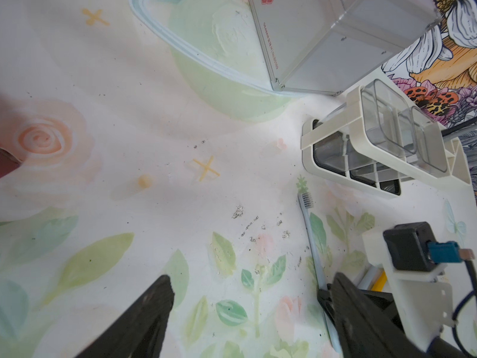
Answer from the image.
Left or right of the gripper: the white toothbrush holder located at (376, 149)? Right
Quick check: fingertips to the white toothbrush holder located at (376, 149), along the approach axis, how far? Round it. 0.15 m
